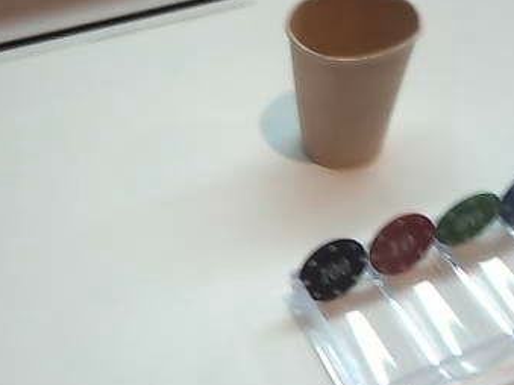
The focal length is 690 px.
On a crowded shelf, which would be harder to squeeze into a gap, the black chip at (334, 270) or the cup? the cup
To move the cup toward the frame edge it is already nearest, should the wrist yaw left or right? left
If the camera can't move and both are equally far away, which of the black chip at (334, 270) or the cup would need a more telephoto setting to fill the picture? the black chip
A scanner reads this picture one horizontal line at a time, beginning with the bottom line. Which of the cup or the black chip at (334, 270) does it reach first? the black chip
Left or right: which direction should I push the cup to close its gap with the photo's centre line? left
